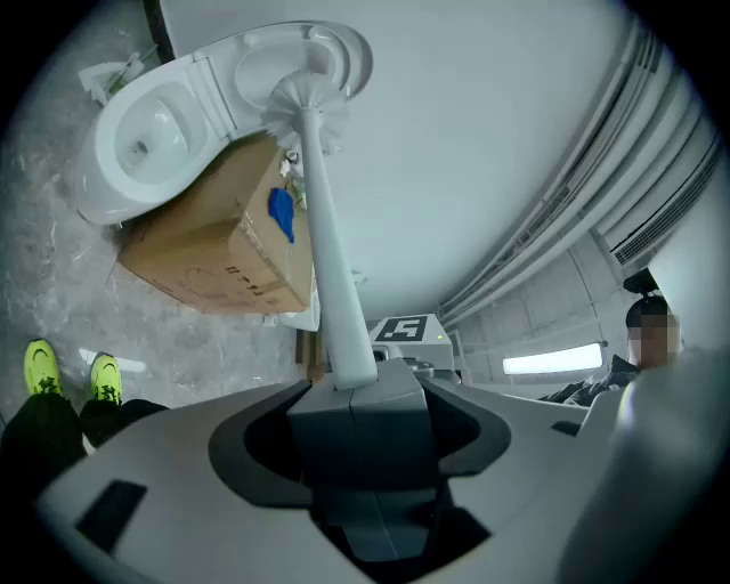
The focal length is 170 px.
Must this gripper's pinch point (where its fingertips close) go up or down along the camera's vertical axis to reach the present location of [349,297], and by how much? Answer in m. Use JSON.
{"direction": "up", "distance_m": 0.052}

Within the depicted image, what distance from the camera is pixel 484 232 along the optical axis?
1.36m

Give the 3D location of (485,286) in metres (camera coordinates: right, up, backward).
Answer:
(1.640, 0.119, -2.034)

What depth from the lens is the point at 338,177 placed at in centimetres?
91.3

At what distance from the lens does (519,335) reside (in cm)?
179.2

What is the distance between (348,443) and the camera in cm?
6.8

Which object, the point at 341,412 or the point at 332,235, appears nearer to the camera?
the point at 341,412

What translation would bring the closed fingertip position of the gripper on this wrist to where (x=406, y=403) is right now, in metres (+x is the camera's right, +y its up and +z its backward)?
(0.013, 0.002, 0.036)

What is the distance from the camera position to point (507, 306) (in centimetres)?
200.1

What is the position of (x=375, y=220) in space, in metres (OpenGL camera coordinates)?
(0.097, 0.559, -1.224)

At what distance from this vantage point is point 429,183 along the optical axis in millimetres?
974

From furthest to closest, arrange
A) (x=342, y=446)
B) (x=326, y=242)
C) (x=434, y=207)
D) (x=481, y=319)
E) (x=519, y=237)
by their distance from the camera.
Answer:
(x=481, y=319) > (x=519, y=237) > (x=434, y=207) > (x=326, y=242) > (x=342, y=446)

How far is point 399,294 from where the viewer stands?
2.26 metres

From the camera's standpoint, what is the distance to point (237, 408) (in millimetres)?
61

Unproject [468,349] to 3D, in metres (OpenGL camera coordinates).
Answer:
(1.933, -0.990, -2.814)

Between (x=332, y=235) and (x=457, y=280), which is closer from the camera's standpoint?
(x=332, y=235)

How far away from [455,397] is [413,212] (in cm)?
133.3

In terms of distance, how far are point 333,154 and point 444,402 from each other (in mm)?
1115

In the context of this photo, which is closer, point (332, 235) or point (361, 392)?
point (361, 392)

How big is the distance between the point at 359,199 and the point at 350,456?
48.22 inches

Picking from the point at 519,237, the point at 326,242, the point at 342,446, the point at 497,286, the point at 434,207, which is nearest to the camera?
the point at 342,446

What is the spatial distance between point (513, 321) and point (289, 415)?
2771 millimetres

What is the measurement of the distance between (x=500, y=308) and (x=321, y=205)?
285.5cm

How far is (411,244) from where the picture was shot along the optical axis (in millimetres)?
1475

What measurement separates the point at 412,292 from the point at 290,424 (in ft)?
7.48

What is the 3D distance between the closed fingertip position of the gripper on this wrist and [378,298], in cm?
219.3

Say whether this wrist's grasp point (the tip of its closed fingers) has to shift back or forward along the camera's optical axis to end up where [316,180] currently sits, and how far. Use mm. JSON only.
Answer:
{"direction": "forward", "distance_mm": 29}
